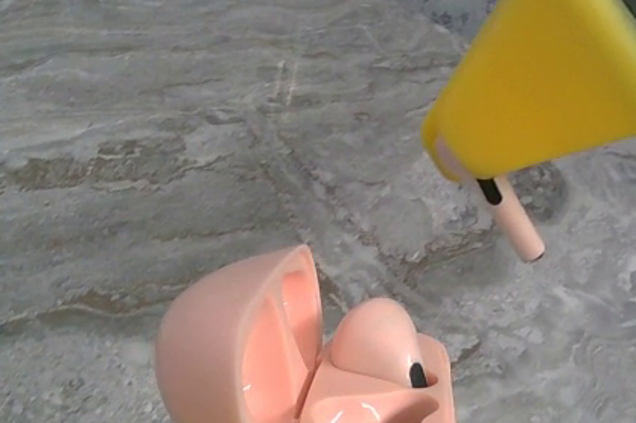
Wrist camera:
1. In a mirror-image copy of this picture, where would the lid be relative to the pink earbud @ <375, 340>: left or right?
Right
2. From the camera's spot, on which side of the lid should I tell someone to look for the pink earbud @ <375, 340>, right or left?
Right
